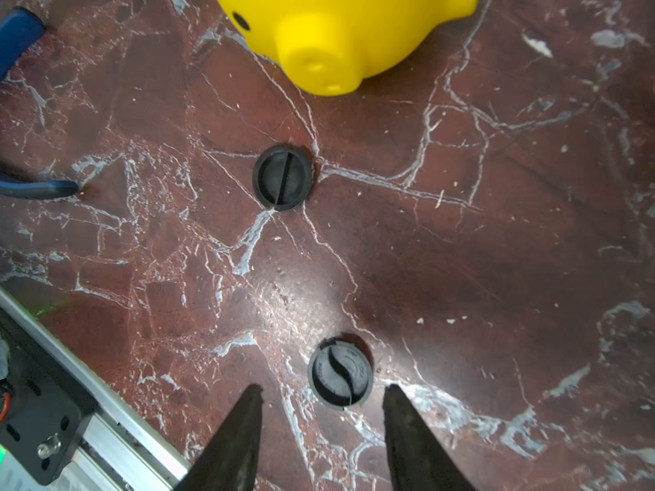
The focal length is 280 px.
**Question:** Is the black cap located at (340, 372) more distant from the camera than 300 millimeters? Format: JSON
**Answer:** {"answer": false}

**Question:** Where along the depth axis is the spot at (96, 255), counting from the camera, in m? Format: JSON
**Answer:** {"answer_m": 0.193}

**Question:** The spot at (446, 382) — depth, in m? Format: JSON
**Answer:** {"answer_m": 0.148}

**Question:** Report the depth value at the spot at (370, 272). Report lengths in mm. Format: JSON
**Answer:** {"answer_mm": 154}

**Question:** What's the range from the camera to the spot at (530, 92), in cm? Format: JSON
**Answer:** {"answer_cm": 13.5}

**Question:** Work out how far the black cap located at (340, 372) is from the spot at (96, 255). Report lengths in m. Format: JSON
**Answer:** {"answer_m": 0.186}

